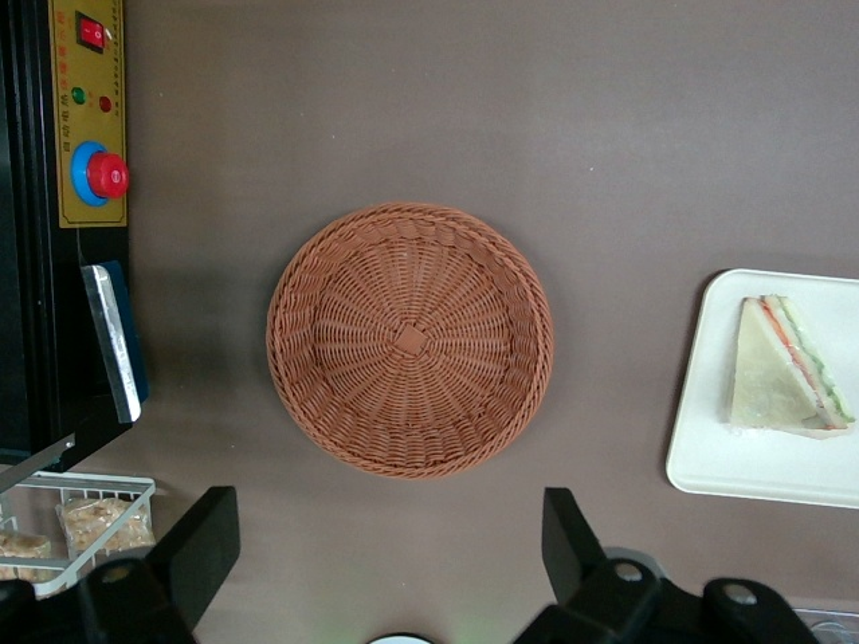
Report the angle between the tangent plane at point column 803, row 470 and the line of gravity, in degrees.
89
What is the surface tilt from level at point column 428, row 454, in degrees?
53
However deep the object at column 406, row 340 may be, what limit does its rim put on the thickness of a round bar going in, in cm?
27.5
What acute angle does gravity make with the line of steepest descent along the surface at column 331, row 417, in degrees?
36
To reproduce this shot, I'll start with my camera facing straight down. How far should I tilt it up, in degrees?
14
